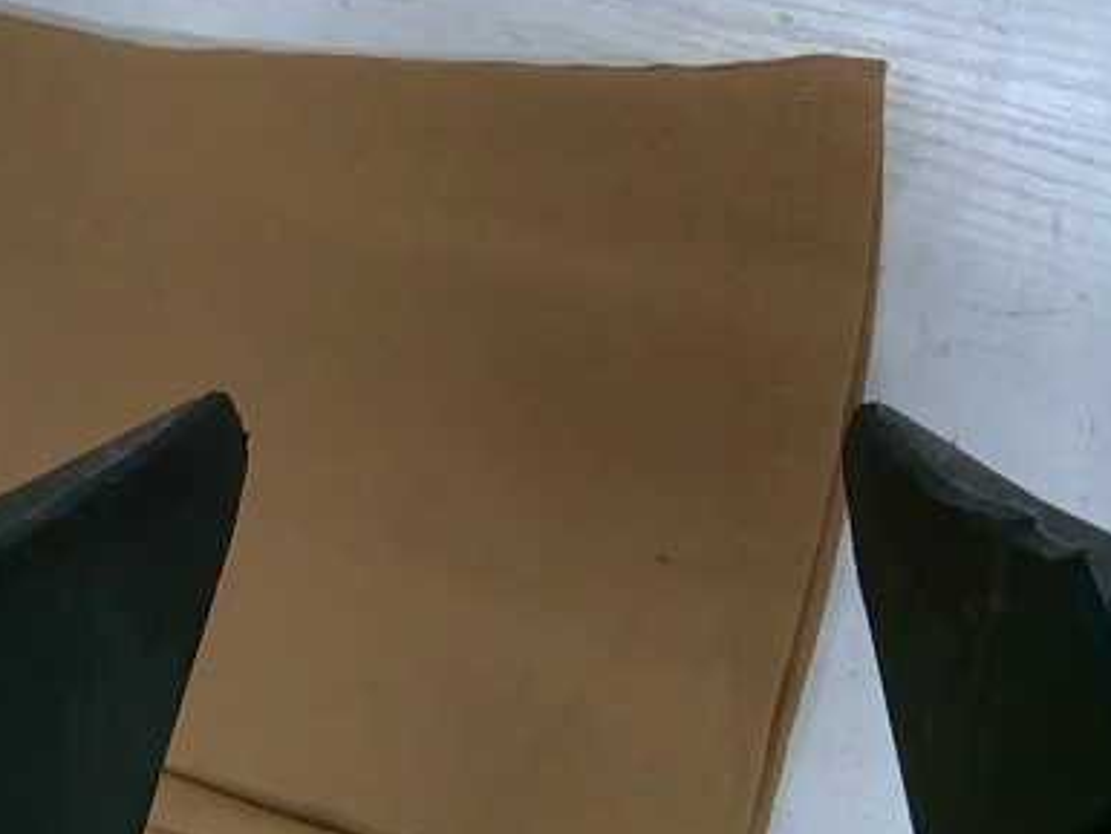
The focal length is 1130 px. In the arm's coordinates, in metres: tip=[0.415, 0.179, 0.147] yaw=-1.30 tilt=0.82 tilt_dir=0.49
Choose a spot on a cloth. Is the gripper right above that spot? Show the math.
Cloth: pixel (532, 318)
Going straight down, the gripper lands at: (682, 330)
Error right in the picture ≈ -0.037 m
Error up in the picture ≈ 0.002 m
Picture right, in the arm's axes = (cos(yaw), sin(yaw)) = (cos(-1.30), sin(-1.30)) = (0.267, -0.964)
Picture up, in the arm's axes = (-sin(yaw), cos(yaw)) = (0.964, 0.267)
Move = error right × picture right + error up × picture up = -0.037 × (0.267, -0.964) + 0.002 × (0.964, 0.267) = (-0.008, 0.036) m
Target = tip + move = (0.415, 0.179) + (-0.008, 0.036) = (0.407, 0.215) m
Distance to move = √((-0.008)² + 0.036²) = 0.037 m
Lined up (within 0.02 m)? 0.037 ≥ 0.02, so no
